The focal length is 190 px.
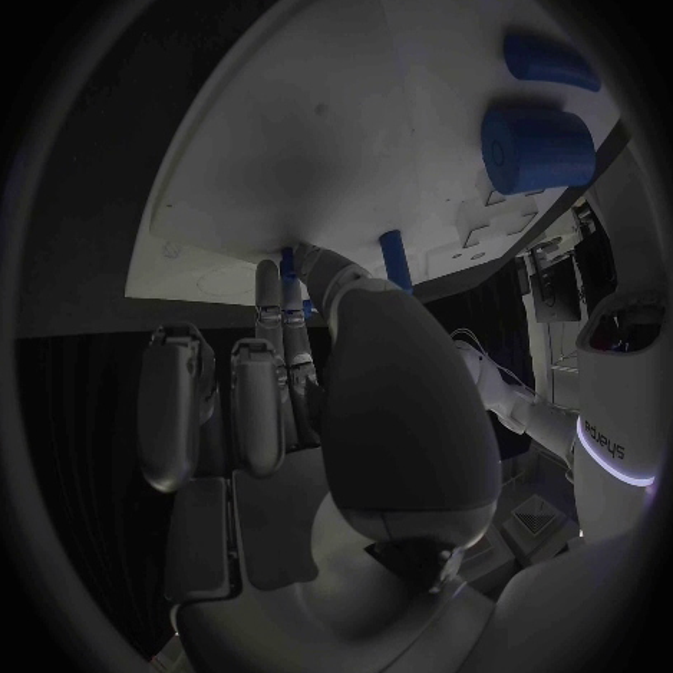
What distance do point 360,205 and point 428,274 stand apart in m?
0.257

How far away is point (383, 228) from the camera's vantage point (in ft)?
0.387

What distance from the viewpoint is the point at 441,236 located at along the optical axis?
17.1 cm

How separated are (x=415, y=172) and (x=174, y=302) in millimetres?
225

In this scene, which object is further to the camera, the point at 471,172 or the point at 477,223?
the point at 477,223

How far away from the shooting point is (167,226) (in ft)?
0.191

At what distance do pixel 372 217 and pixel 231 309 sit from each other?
0.737ft

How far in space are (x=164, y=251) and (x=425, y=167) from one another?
165mm

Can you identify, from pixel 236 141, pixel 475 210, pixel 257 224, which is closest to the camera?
pixel 236 141

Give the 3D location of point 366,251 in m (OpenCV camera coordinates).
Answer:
(0.024, -0.054, 0.146)

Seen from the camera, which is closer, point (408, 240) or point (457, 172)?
point (457, 172)

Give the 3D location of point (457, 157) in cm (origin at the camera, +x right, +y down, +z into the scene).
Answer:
(6.9, -8.1, 7.8)

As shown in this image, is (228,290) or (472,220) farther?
(228,290)

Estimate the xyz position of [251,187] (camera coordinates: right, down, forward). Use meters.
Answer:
(-0.033, -0.047, 0.063)

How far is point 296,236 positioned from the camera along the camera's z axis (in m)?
0.104

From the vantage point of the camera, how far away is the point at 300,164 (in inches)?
2.37

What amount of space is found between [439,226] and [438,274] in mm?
197

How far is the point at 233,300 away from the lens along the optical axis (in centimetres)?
20.9

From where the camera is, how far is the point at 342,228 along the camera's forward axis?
0.108 meters

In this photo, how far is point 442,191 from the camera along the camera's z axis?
10.8 cm

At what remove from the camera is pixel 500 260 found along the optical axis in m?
0.315

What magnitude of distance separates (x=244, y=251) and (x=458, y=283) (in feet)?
1.812

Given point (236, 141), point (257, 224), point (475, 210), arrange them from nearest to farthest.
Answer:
point (236, 141)
point (257, 224)
point (475, 210)
